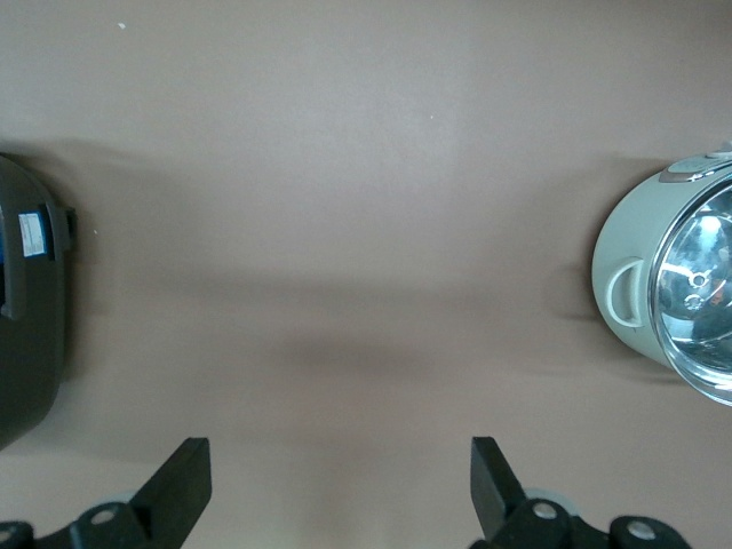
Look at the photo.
Judge whether point 636,172 lies more than 10 inches away from the camera. (yes/no) Yes.
Distance from camera to point 710,287: does it exceed 8.5 inches? (yes/no) Yes.
depth of point 267,71
Use inches. 20.6
How far off is point 143,415 from point 514,154? Use inches. 23.3
what is distance of point 45,262 to the camera
Use inches. 18.8
What's the camera depth reading for point 547,294? Use inches. 22.6
At what distance from the camera does point 143,415 appear? Use inches. 23.4
How far off is point 514,154 from whoever took this picture? Use inches. 21.4
